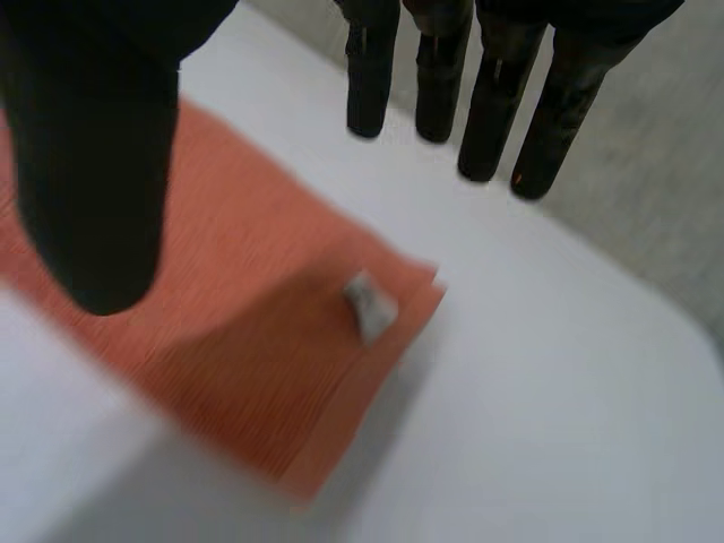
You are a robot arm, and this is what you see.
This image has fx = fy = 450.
Prompt: What's the spatial distance between pixel (x=522, y=209) and pixel (x=654, y=79)? (in cm)
Response: 20.5cm

Prompt: In this photo, does pixel (x=577, y=269) lie less than 120cm from the point the shot was taken from? (yes/no)
Response: yes

Prompt: how far is it pixel (x=577, y=269) to pixel (x=589, y=206)
(in cm)
Response: 10.5cm

Prompt: From this vantage point, how far off is pixel (x=654, y=79)? (in cm)
Response: 51.0cm

Prompt: Estimate the camera's range to pixel (x=595, y=128). (in cm)
Response: 55.4cm

